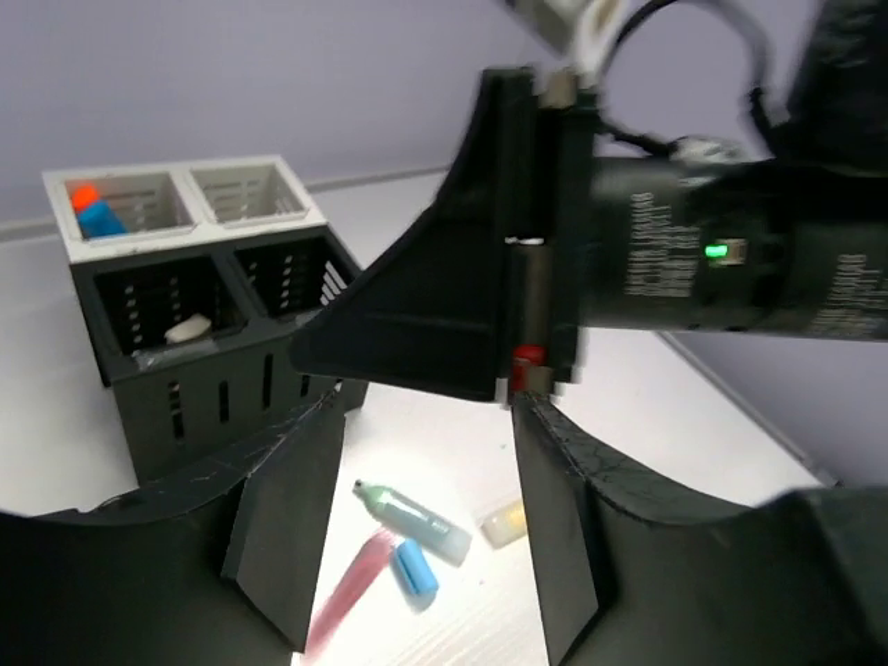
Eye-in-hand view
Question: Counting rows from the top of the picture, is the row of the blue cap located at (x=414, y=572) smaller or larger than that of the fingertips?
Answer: larger

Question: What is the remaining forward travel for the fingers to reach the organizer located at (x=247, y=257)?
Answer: approx. 229 millimeters

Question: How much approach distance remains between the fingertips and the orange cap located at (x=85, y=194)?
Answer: approx. 261 millimeters

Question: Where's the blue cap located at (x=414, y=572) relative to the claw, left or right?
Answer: left

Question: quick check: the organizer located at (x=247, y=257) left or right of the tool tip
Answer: left

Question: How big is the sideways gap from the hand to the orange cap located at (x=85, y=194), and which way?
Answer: left by 267 millimeters

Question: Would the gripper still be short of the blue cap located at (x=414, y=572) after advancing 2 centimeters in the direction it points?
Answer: yes

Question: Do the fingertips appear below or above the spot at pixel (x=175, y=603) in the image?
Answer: above

